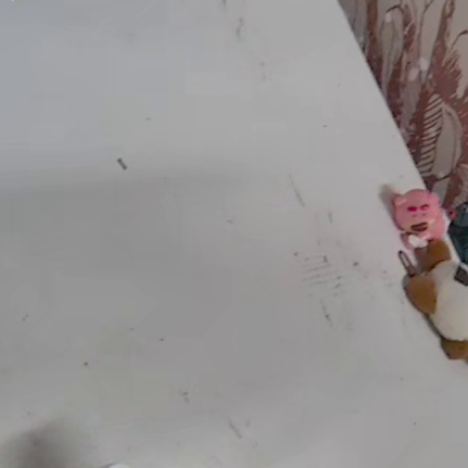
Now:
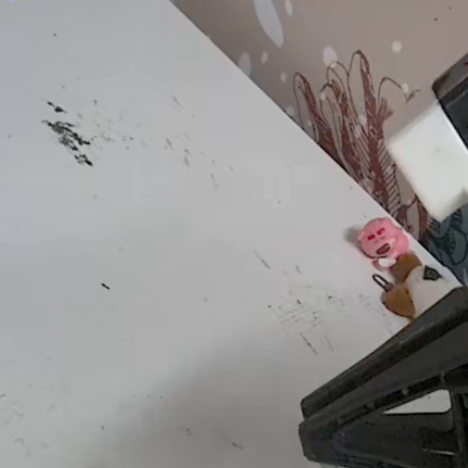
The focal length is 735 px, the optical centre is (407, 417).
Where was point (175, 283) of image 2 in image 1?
[202, 190]
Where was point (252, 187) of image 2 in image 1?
[301, 96]
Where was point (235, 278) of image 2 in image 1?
[266, 206]
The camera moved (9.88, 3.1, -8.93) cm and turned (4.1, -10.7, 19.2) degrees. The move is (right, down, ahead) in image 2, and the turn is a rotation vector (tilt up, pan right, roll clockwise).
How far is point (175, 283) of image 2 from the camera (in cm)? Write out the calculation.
Same point in image 1: (202, 190)
Lens distortion: small, but non-square pixels can throw off triangulation
Depth ≈ 51.3 cm
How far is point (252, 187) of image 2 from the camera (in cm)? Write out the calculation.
Same point in image 1: (301, 96)
Lens distortion: small, but non-square pixels can throw off triangulation
Depth ≈ 64.9 cm
